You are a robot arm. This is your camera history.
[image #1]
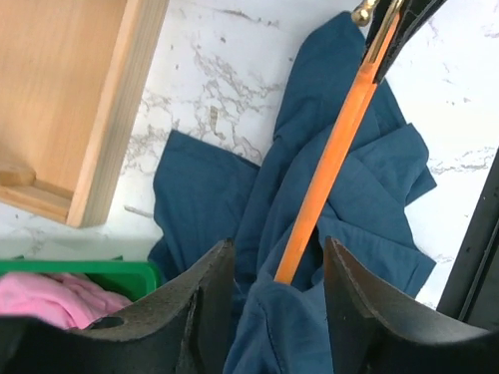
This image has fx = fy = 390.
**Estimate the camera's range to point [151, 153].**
about 45.9 cm

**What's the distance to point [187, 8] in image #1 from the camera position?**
about 44.9 cm

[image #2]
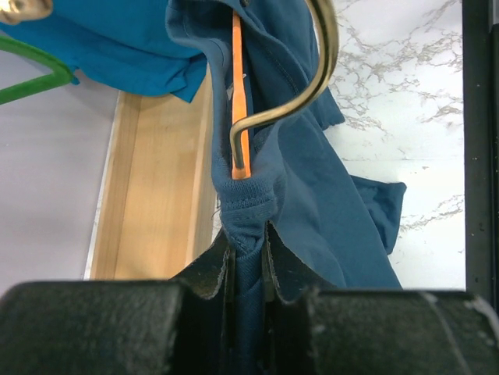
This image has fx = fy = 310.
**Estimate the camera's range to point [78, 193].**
about 66.2 cm

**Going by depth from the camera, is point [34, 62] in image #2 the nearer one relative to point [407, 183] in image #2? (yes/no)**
no

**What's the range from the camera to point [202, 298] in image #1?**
about 9.3 cm

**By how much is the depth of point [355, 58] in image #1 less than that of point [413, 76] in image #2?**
6.6 cm

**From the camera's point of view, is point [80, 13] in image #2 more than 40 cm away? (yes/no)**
yes

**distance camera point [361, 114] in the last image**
about 48.7 cm

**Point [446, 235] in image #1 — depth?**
about 39.8 cm

